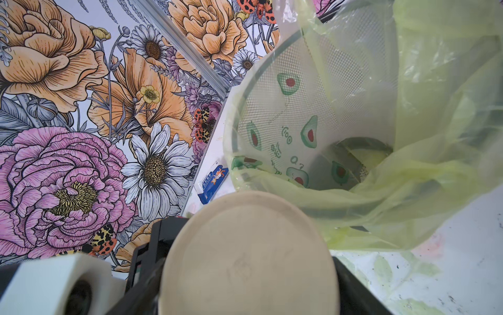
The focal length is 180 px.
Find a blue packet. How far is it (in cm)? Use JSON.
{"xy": [215, 177], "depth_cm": 58.2}
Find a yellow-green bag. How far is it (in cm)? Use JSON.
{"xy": [339, 129], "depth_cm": 35.9}
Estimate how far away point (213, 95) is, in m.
0.800
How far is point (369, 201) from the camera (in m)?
0.112
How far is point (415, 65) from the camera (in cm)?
17.0
